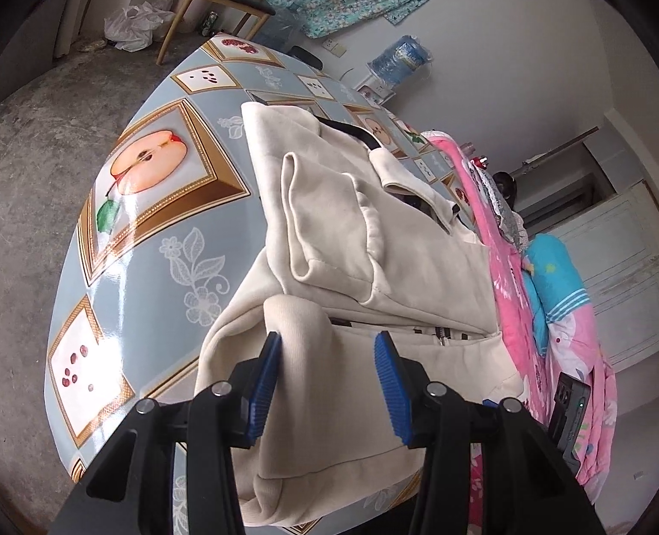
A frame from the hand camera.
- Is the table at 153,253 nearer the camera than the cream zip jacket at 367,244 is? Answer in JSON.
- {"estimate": true}
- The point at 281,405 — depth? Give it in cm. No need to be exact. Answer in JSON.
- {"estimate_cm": 10}
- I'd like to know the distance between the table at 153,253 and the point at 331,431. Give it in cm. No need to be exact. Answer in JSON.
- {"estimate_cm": 14}
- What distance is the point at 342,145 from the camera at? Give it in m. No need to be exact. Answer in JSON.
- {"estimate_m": 0.29}
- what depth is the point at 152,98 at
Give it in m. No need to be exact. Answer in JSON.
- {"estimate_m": 0.18}
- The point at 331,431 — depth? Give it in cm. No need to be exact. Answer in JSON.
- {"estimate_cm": 12}
